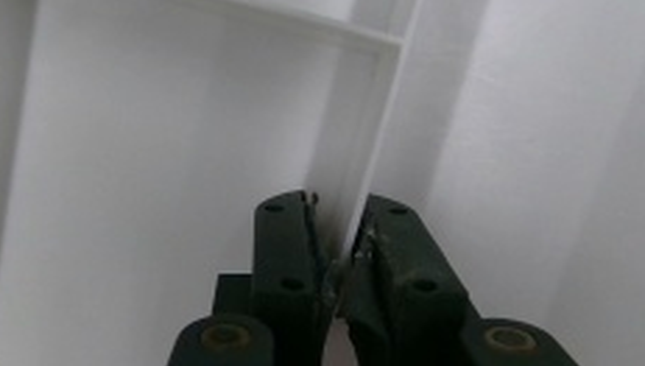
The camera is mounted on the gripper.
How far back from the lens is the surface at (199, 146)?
16.3cm
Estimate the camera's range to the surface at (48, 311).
16.9cm
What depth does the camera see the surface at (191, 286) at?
16.9cm
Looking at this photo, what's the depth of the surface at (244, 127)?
16.2cm
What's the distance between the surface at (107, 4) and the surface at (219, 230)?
6.7cm
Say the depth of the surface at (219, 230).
16.6cm
